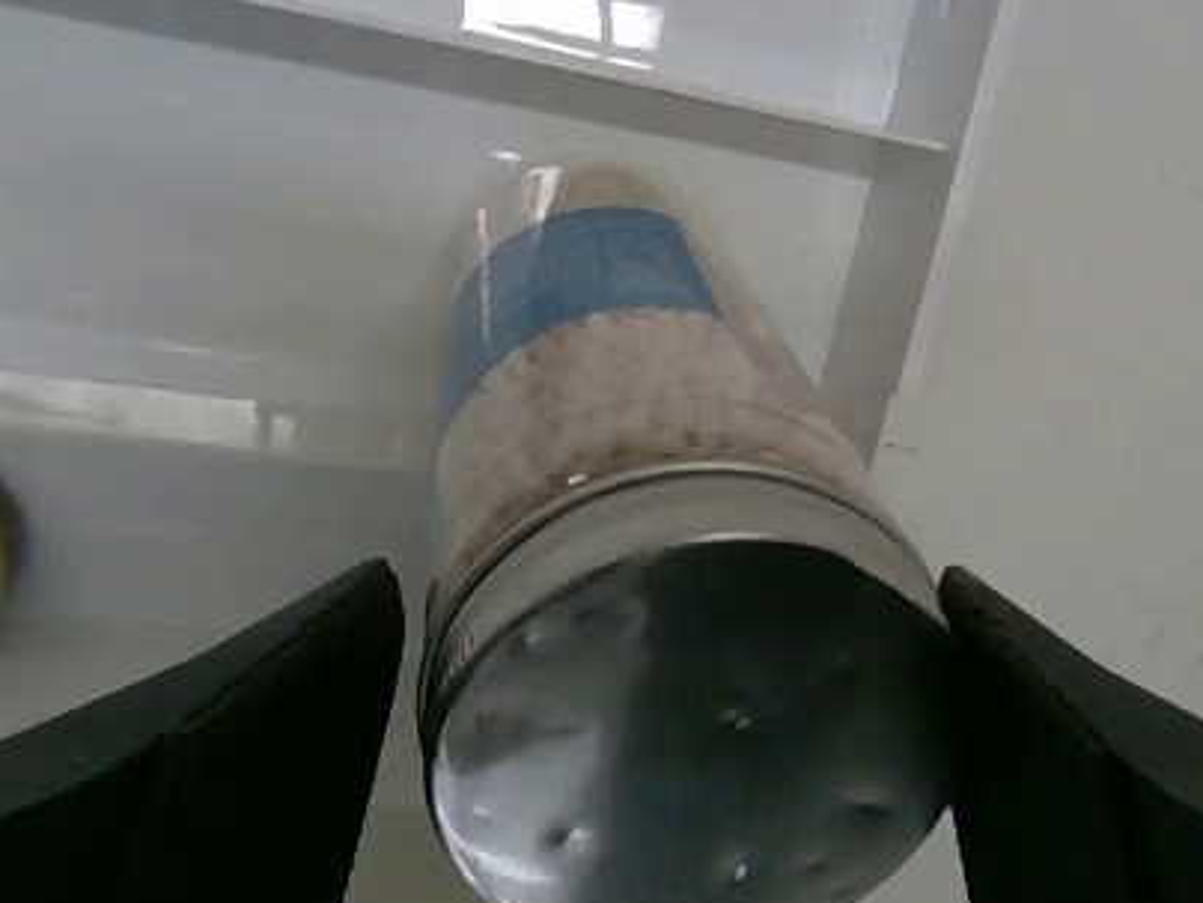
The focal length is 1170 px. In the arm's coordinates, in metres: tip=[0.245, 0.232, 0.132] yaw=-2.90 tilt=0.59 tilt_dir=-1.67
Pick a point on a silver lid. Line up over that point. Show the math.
Silver lid: at (683, 707)
Going straight down, the gripper lands at: (663, 594)
Gap right in the picture ≈ -0.005 m
Gap up in the picture ≈ 0.005 m, after correcting for the viewing angle (in raw pixels, the point is below the landing spot)
Picture right, in the arm's axes = (cos(yaw), sin(yaw)) = (cos(-2.90), sin(-2.90)) = (-0.971, -0.239)
Picture up, in the arm's axes = (-sin(yaw), cos(yaw)) = (0.239, -0.971)
Move = gap right × picture right + gap up × picture up = -0.005 × (-0.971, -0.239) + 0.005 × (0.239, -0.971) = (0.006, -0.004) m
Target = tip + move = (0.245, 0.232) + (0.006, -0.004) = (0.251, 0.228) m
Distance to move = √(0.006² + (-0.004)²) = 0.007 m
Lined up before the move (within 0.02 m)? 0.007 < 0.02, so yes
